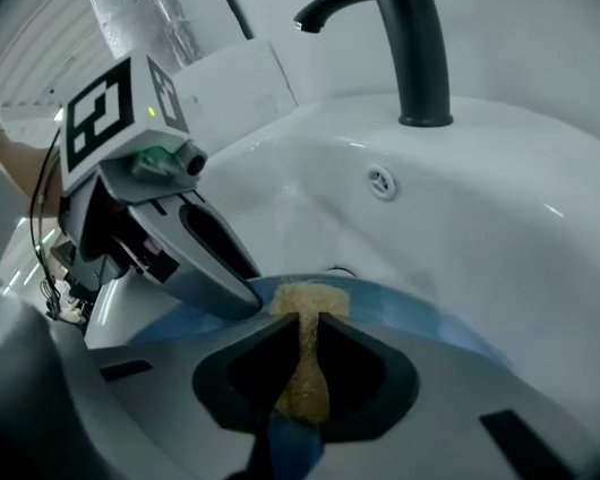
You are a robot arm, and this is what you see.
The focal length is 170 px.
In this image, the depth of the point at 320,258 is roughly 206 millimetres.
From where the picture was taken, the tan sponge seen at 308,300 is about 119 millimetres away.
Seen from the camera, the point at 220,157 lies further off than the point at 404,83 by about 224 millimetres.
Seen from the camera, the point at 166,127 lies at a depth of 301 millimetres.
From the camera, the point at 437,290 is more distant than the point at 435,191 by 22 millimetres.
